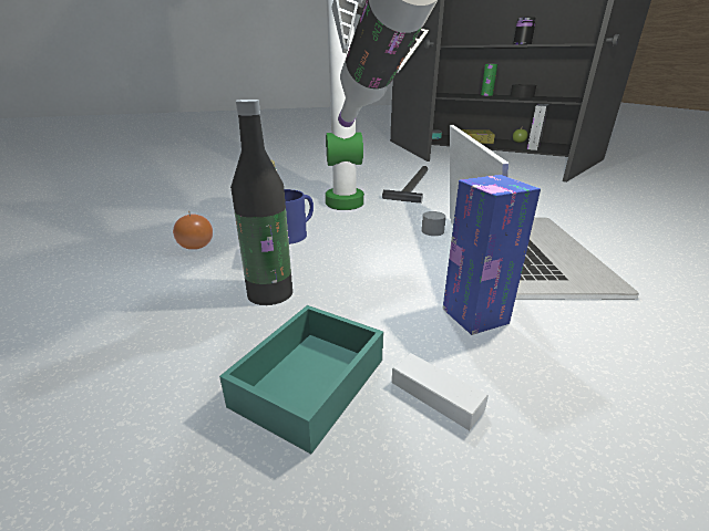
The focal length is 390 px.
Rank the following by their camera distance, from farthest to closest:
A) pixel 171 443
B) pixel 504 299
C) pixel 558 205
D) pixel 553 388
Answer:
pixel 558 205 > pixel 504 299 > pixel 553 388 > pixel 171 443

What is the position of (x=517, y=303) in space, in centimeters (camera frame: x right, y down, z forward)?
(26.4, 6.2, 62.8)

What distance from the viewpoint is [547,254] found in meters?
0.758

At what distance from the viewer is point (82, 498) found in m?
0.349

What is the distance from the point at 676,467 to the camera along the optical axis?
37.5cm

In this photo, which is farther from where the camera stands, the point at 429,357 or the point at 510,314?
the point at 510,314

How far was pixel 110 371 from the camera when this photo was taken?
0.491 m

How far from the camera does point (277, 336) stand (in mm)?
483

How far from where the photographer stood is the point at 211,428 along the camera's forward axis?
415 millimetres

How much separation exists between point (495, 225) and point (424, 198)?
2.112ft

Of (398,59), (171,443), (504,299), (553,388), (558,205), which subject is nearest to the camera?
(171,443)

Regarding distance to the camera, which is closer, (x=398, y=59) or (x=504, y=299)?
(x=398, y=59)

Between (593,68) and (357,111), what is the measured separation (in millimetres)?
852

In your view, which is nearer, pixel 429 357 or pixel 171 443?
pixel 171 443

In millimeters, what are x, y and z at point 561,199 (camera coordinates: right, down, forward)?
(584, -186, 1098)

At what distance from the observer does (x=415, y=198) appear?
1058mm

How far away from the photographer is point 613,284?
2.157ft

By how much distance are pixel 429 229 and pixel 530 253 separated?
0.214 meters

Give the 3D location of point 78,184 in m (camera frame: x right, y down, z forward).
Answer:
(-0.878, -0.259, 1.233)

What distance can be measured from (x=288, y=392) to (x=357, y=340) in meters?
0.109

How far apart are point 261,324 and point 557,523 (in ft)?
1.373

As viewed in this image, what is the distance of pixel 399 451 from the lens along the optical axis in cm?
39.0

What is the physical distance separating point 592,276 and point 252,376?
0.596m
